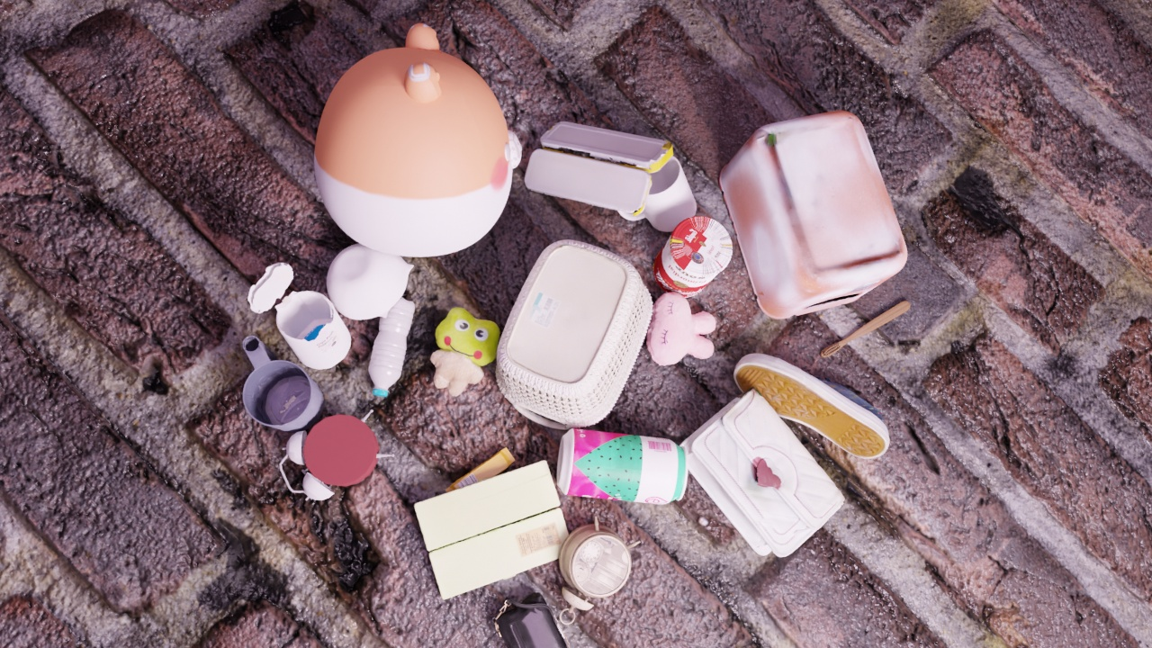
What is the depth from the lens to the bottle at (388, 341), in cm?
113.4
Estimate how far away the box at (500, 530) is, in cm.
109.6
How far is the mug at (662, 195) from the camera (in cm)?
119.8
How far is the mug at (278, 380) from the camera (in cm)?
107.6
